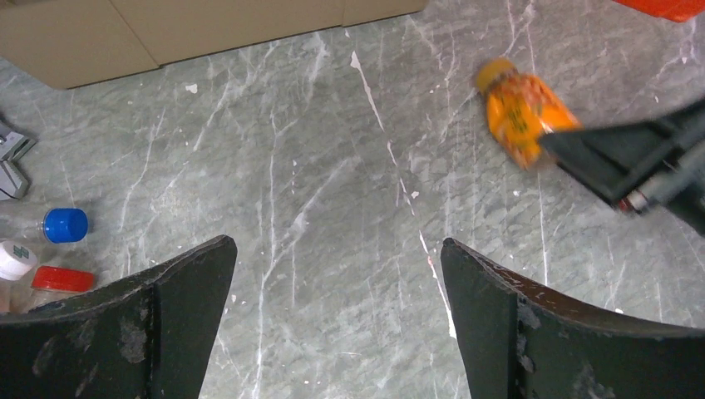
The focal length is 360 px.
After a quarter turn to the left, which edge would the blue-capped bottle at (35, 224) be closer to, the bottom or top?
[1] bottom
[2] top
1
Suppose the image is mirrored across its vertical midline. Is the red cap at (57, 278) then right or left of centre?
[1] left
[2] right
2
